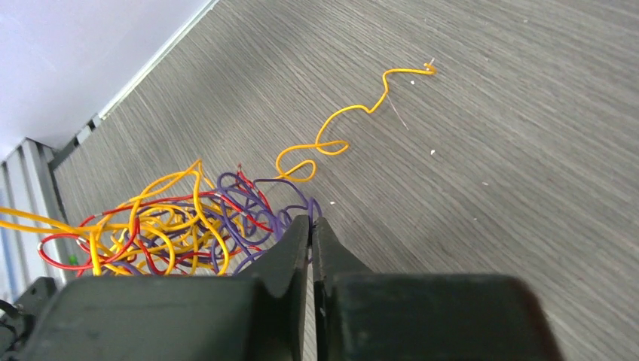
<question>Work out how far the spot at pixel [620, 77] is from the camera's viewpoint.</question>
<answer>approx. 18.0 cm</answer>
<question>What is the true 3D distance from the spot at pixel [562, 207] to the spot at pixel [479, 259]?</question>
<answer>approx. 5.0 cm</answer>
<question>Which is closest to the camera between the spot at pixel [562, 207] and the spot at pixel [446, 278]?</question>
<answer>the spot at pixel [446, 278]</answer>
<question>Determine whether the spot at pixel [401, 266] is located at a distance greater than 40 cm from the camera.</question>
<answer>no</answer>
